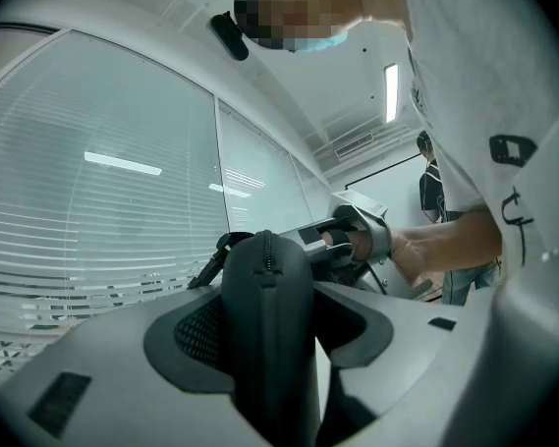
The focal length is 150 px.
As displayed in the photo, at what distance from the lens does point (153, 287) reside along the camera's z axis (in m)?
0.319

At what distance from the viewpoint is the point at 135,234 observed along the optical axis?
0.313 metres

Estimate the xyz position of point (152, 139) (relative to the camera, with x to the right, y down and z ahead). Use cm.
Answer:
(-48.2, -31.8, 40.2)

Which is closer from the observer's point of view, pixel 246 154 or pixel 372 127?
pixel 246 154

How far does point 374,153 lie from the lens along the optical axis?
2.872m

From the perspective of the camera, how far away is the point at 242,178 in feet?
2.671

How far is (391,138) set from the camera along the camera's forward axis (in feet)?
8.392

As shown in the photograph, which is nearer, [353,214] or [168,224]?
[353,214]

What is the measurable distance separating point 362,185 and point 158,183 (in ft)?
5.122

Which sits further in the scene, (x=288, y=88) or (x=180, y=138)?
(x=288, y=88)

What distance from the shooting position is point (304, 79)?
1.599m

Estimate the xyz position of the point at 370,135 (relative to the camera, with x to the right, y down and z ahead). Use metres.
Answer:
(1.989, -1.858, 2.610)

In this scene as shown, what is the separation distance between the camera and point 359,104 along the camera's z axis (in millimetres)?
2227

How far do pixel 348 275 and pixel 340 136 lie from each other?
3.836 m

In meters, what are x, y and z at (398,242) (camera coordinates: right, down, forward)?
(0.133, 0.023, 0.143)

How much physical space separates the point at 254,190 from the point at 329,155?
3345 mm

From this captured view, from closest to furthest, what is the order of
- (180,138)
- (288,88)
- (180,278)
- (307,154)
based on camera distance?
(180,278), (180,138), (288,88), (307,154)

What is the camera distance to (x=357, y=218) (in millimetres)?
146

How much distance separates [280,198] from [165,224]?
84.4cm

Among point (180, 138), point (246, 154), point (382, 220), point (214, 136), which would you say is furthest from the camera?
point (246, 154)

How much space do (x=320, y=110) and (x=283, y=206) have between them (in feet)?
7.744

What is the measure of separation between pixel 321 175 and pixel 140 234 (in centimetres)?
344.4

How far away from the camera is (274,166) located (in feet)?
4.122
